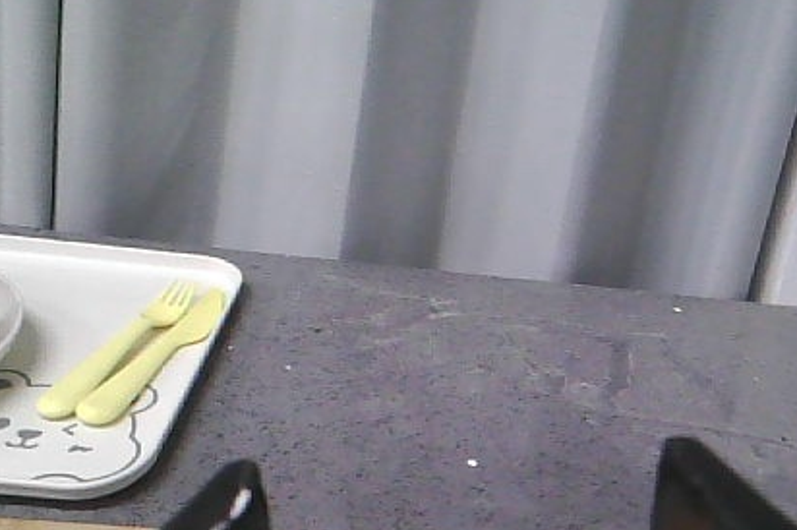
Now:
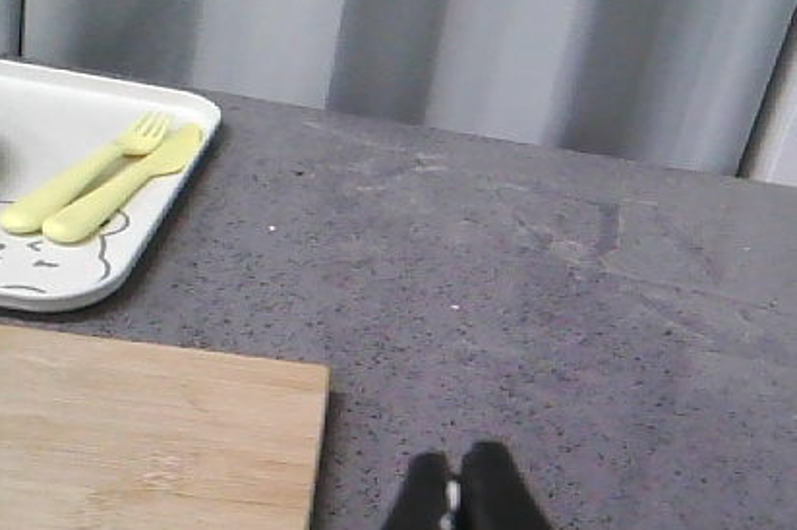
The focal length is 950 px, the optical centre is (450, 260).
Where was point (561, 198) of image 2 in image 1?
[572, 336]
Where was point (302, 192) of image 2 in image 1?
[321, 350]
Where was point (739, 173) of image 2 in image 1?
[750, 295]
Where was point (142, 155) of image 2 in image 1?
[169, 326]
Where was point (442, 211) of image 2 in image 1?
[456, 360]
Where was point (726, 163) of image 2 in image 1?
[735, 286]
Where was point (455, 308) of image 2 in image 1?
[472, 464]
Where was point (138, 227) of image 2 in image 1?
[166, 401]
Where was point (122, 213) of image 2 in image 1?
[151, 388]
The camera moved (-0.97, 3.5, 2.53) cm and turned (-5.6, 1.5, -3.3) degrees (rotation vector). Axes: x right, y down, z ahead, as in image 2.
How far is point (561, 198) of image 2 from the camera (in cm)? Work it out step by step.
Match in image 1: (572, 336)
Lens distortion: small
Corrected for the turn = (572, 336) rotated by (5.6, -1.5, 3.3) degrees = (545, 249)
Parallax in y = 249 − 198 = 51 px
Pixels from centre = 249 − 260 = -11 px
Depth = (focal length × move down − pixels from centre × move ahead) / parallax = (950 × 3.5 − (-11) × 2.53) / 51 = (3325 − (-27.83)) / 51 = 3352.83 / 51 = 65.7 cm
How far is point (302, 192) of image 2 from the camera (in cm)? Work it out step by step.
Match in image 1: (321, 350)
Lens distortion: small
Corrected for the turn = (321, 350) rotated by (5.6, -1.5, 3.3) degrees = (294, 249)
Parallax in y = 249 − 192 = 57 px
Pixels from centre = 249 − 260 = -11 px
Depth = (focal length × move down − pixels from centre × move ahead) / parallax = (950 × 3.5 − (-11) × 2.53) / 57 = (3325 − (-27.83)) / 57 = 3352.83 / 57 = 58.8 cm
